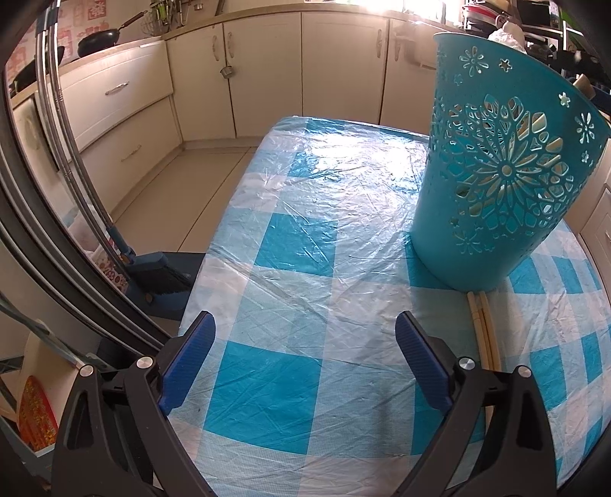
> From the camera, how far is the spot at pixel column 417, row 225 (m)?
The z-distance from the camera to the spot at pixel column 417, row 225 is 0.164 metres.
> Is the spot at pixel column 280, row 137 at less than 0.2 metres from the camera? Answer yes or no.
No
> Which would the camera see as farther away: the spot at pixel column 318, row 219 or the spot at pixel column 505, row 265?
Depth comparison of the spot at pixel column 318, row 219 and the spot at pixel column 505, row 265: the farther is the spot at pixel column 318, row 219.
> What's the range from the camera to the spot at pixel column 252, row 75 (m)?
The spot at pixel column 252, row 75 sits 0.879 metres from the camera.
> Camera distance of the spot at pixel column 123, row 151 (m)?
Seen from the camera, the spot at pixel column 123, row 151 lies at a depth of 0.767 metres.
> Camera-to-spot at pixel column 400, row 194 range (m)?
The spot at pixel column 400, row 194 sits 0.218 metres from the camera.
> I'm wondering how far the spot at pixel column 400, row 194 is from the spot at pixel column 123, row 151. Measure in m.
Straight-line distance, the spot at pixel column 123, row 151 to the spot at pixel column 400, row 194: 1.139 metres.
